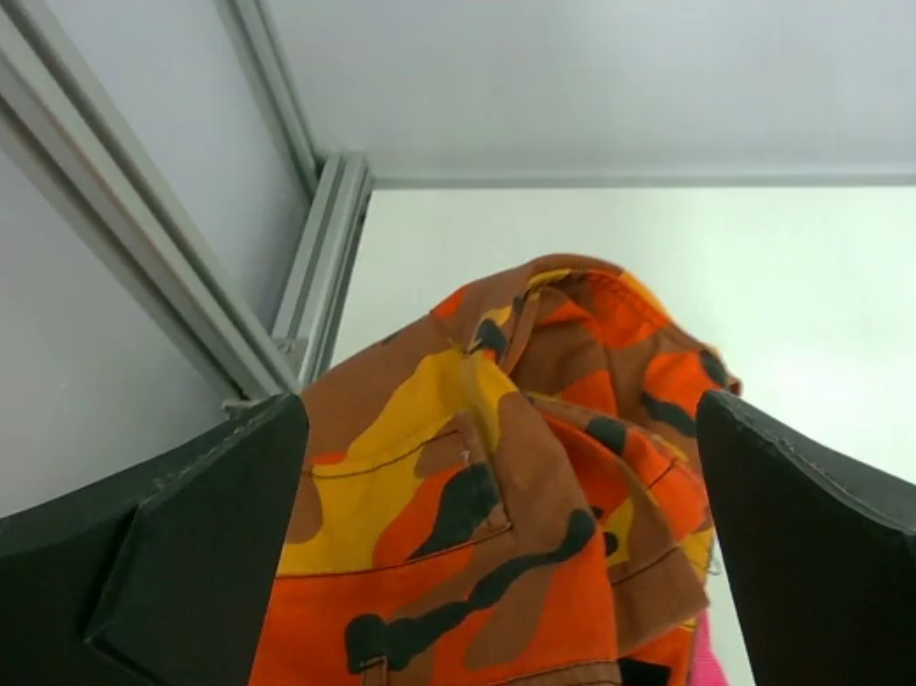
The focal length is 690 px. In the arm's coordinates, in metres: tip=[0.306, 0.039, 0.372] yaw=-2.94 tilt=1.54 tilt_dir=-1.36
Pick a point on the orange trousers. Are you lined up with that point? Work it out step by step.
Orange trousers: at (485, 514)
Where the gripper would land if lowered straight down: (527, 589)
Gap right in the picture ≈ -0.017 m
Gap up in the picture ≈ 0.034 m
Picture right, in the arm's axes = (cos(yaw), sin(yaw)) = (cos(-2.94), sin(-2.94)) = (-0.980, -0.200)
Picture up, in the arm's axes = (-sin(yaw), cos(yaw)) = (0.200, -0.980)
Move = gap right × picture right + gap up × picture up = -0.017 × (-0.980, -0.200) + 0.034 × (0.200, -0.980) = (0.023, -0.030) m
Goal = tip + move = (0.306, 0.039) + (0.023, -0.030) = (0.329, 0.009) m
Distance to move = √(0.023² + (-0.030)²) = 0.038 m
Lined up (within 0.02 m)? 0.038 ≥ 0.02, so no
